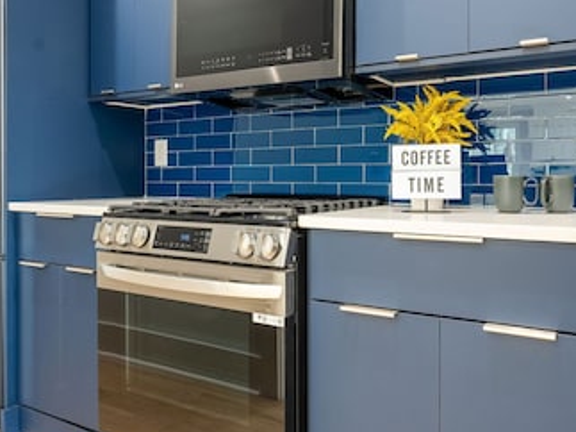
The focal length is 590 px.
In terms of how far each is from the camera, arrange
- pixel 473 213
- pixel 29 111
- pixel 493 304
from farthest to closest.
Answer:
pixel 29 111 > pixel 473 213 > pixel 493 304

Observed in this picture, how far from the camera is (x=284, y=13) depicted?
1.98 metres

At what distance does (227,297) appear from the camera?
69.1 inches

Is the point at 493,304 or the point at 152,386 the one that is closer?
the point at 493,304

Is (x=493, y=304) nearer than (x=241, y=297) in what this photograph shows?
Yes

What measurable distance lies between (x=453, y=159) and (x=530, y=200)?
39 centimetres

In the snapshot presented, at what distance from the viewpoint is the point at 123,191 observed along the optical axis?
2.97 m

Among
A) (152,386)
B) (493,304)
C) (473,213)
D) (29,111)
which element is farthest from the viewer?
(29,111)

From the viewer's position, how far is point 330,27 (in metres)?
1.87

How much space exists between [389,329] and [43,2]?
81.4 inches

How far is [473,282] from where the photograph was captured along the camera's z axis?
1373mm

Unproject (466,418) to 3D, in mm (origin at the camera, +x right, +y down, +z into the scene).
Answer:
(431, 484, 1410)

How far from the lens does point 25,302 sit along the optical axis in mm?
2587

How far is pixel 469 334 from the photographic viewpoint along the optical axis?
139cm

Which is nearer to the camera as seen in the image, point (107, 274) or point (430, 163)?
point (430, 163)

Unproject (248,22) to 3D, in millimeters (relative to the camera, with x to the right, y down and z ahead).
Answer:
(-134, -689, 2085)

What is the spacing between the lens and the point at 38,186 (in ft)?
8.70

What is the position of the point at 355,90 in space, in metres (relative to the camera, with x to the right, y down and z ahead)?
(0.25, -0.45, 2.08)

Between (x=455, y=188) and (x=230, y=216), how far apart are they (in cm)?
68

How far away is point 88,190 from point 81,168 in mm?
103

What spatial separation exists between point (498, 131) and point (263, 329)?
3.34 ft

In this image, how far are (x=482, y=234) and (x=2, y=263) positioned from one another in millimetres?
2035

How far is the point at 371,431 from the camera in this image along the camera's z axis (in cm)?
157
